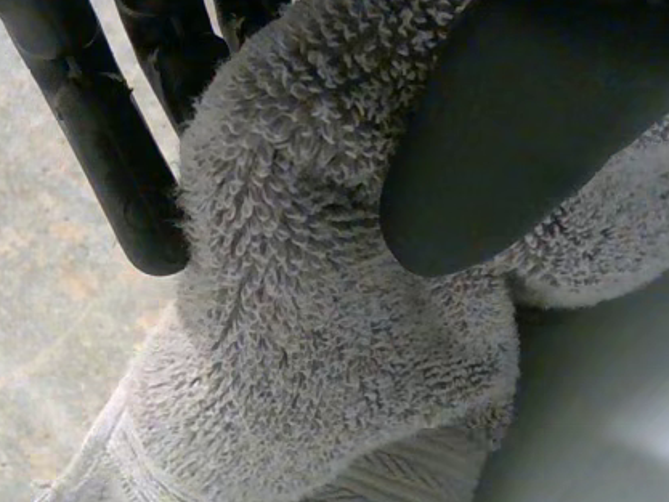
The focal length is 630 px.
1. Determine whether the surface at (50,167) is located at a distance greater than 1500 mm from the camera.
A: Yes
B: No
B
2. Work out how far the surface at (12,125) is from the surface at (24,193).
A: 34 mm
B: 68 mm
B
3. Tell me the distance between the surface at (18,116) and the surface at (56,334).
A: 431 mm
B: 1554 mm
C: 818 mm
D: 227 mm
D
4. i need the depth for the surface at (66,239)
A: 166 mm
B: 656 mm
C: 330 mm
D: 83 mm
B
5. Please tell me the depth of the surface at (18,116) as seen from the camera.
A: 633 mm
B: 411 mm
A
